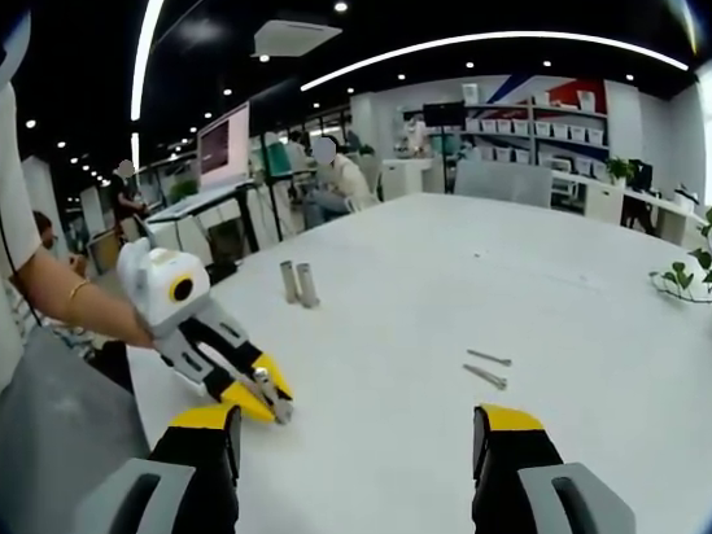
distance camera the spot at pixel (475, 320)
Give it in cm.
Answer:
approximately 32 cm
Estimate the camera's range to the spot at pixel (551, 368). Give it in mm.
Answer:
approximately 223 mm
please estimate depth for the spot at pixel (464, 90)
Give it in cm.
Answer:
approximately 428 cm
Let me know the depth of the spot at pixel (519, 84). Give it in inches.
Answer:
approximately 145 in
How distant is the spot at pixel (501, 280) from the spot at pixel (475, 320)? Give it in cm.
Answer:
approximately 13 cm
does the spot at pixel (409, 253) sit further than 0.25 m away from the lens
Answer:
yes
